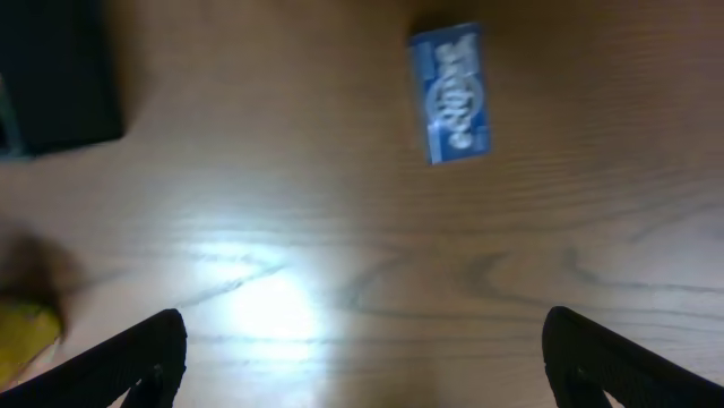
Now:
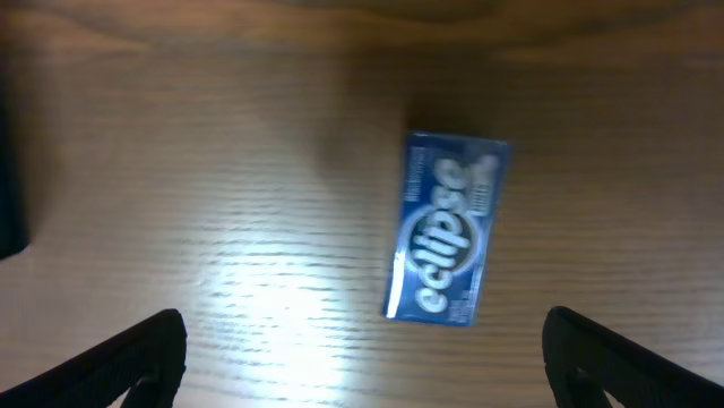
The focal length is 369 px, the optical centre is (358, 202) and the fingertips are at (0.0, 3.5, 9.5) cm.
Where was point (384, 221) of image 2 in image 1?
[405, 101]
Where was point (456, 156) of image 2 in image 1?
[447, 41]
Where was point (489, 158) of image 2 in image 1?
[468, 35]
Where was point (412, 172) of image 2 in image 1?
[422, 60]
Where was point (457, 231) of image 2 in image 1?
[463, 88]
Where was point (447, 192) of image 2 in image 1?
[449, 66]
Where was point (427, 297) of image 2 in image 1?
[456, 139]
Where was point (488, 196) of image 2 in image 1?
[475, 60]
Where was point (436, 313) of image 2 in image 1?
[465, 148]
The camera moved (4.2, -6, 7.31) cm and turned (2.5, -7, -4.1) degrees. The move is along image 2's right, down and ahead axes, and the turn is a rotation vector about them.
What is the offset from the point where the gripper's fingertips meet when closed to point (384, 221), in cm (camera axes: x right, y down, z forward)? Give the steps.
In image 1: (405, 101)
Lens distortion: small
With the camera's turn undone = (405, 101) rotated by (-2.5, 7, 4.1) degrees = (458, 121)
Shift in y = 121 - 221 = -100 px
Pixels from centre = 121 - 202 = -81 px
Depth = (focal length * move down - pixels from centre * move ahead) / shift = (369 * (-6) - (-81) * 7.31) / (-100) = (-2214 - (-592.11)) / (-100) = -1621.89 / (-100) = 16.2 cm
Right of the camera = (x - centre x) * depth / focal length = (384 - 358) * 16.2 / 369 = 1.1 cm
Down from the camera = (y - centre y) * depth / focal length = (221 - 202) * 16.2 / 369 = 0.8 cm
Offset = (right, down, depth) - fingertips = (1.1, 0.8, 16.2) - (0.0, 3.5, 9.5) = (1.1, -2.7, 6.7) cm
Would the fingertips close on that exact spot? no
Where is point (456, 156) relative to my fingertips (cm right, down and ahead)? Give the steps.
In image 1: (447, 41)
Lens distortion: small
With the camera's turn undone = (447, 41) rotated by (-2.5, 7, 4.1) degrees = (505, 62)
Shift in y = 62 - 156 = -94 px
Pixels from centre = 62 - 202 = -140 px
Depth = (focal length * move down - pixels from centre * move ahead) / shift = (369 * (-6) - (-140) * 7.31) / (-94) = (-2214 - (-1023.4)) / (-94) = -1190.6 / (-94) = 12.7 cm
Right of the camera = (x - centre x) * depth / focal length = (456 - 358) * 12.7 / 369 = 3.4 cm
Down from the camera = (y - centre y) * depth / focal length = (156 - 202) * 12.7 / 369 = -1.6 cm
Offset = (right, down, depth) - fingertips = (3.4, -1.6, 12.7) - (0.0, 3.5, 9.5) = (3.4, -5.1, 3.2) cm
Would the fingertips close on that exact spot? no
